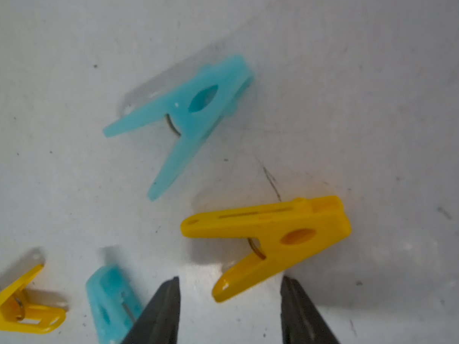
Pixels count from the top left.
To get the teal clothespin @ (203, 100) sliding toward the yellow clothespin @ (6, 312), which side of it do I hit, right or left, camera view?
right

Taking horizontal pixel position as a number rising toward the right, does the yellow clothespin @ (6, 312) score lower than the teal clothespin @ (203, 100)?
yes

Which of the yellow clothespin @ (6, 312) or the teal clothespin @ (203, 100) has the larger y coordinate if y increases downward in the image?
the yellow clothespin

